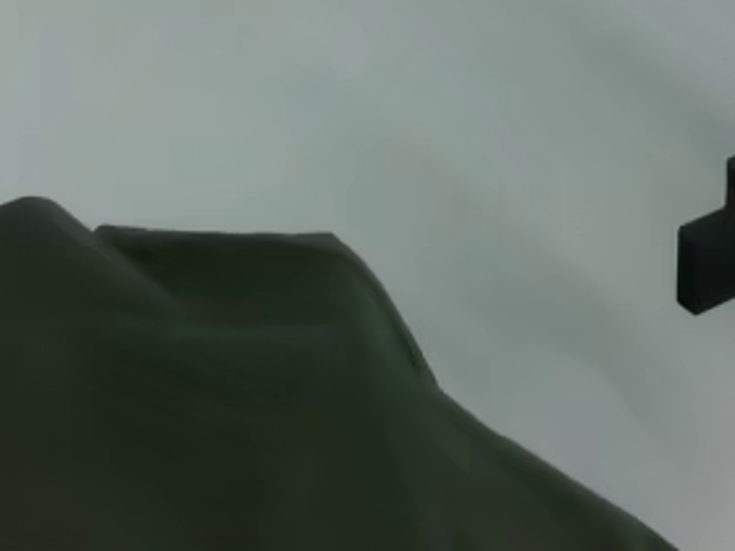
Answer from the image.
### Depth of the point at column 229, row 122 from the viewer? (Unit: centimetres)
48.3 cm

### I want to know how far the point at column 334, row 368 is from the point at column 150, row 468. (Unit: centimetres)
5.0 cm

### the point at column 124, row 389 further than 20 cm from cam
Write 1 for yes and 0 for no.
1

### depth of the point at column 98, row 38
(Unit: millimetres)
479 mm

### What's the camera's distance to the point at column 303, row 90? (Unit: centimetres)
51.7 cm

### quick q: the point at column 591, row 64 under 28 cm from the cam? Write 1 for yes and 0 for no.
0

